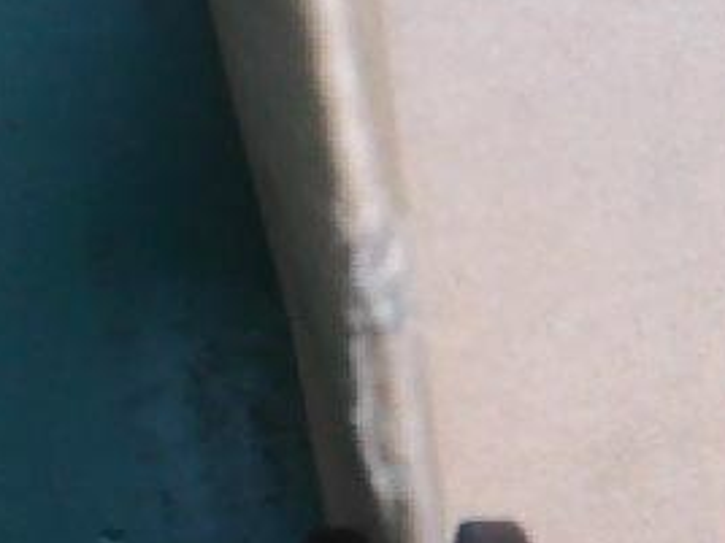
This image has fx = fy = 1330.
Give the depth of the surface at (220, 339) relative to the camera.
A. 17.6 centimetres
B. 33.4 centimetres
A. 17.6 centimetres
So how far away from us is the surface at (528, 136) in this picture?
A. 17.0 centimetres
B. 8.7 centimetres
A. 17.0 centimetres
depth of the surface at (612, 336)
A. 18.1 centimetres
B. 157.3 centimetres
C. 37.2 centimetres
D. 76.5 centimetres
A. 18.1 centimetres
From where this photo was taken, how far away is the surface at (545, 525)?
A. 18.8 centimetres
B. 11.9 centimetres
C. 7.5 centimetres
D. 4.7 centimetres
A. 18.8 centimetres
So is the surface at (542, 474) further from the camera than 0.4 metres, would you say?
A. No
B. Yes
A. No
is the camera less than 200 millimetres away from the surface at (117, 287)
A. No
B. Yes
B. Yes
